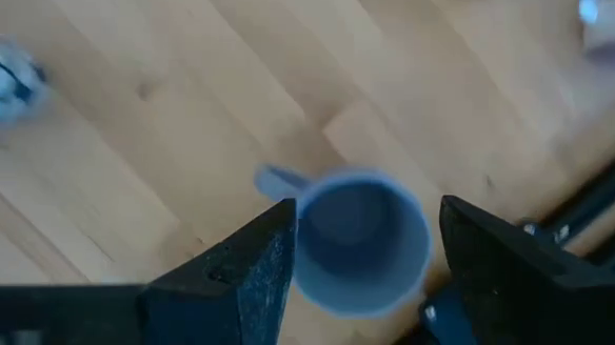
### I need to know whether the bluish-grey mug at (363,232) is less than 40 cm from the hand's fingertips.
yes

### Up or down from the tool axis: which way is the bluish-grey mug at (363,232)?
down

